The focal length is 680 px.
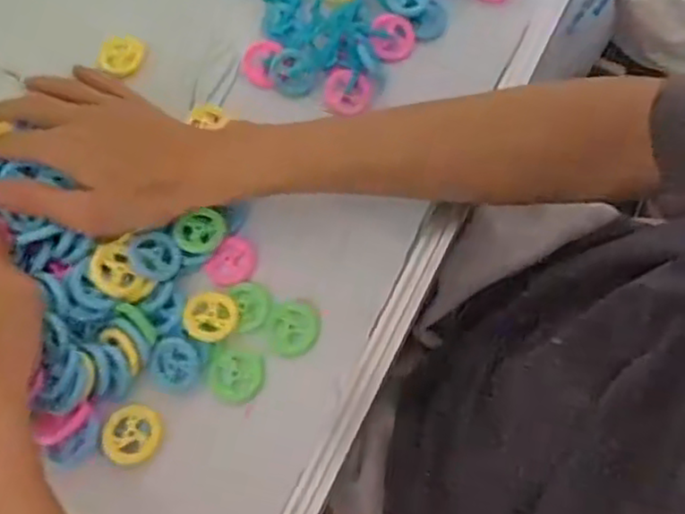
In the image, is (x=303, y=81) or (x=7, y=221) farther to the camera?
(x=303, y=81)

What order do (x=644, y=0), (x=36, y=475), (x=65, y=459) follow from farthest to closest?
(x=644, y=0)
(x=65, y=459)
(x=36, y=475)

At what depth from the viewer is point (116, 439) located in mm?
375

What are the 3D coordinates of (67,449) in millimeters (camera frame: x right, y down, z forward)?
(-142, 99, 370)

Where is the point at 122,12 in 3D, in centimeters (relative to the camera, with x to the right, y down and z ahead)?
(-18.9, -21.1, 58.3)

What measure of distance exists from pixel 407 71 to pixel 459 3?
6.1cm

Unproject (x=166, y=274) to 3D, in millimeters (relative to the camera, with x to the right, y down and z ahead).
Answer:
(-98, 9, 392)

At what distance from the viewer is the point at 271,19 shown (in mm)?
455

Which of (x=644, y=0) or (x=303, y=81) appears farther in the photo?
(x=644, y=0)

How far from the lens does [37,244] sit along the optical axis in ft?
1.267

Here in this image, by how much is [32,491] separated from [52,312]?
0.315 feet

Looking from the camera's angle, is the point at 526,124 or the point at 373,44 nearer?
the point at 526,124

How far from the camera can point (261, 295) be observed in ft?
1.319

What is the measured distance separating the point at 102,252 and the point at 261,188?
93mm

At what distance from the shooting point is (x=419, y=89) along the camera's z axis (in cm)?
44.8

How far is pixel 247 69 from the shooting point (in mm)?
456

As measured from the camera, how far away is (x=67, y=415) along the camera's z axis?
371 millimetres

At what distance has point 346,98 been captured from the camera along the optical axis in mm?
435

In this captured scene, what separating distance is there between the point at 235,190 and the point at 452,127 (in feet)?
0.419

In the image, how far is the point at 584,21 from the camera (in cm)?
91.4

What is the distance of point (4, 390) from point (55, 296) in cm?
6.7

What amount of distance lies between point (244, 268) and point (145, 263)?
5.6 cm

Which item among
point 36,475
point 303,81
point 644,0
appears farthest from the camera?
point 644,0
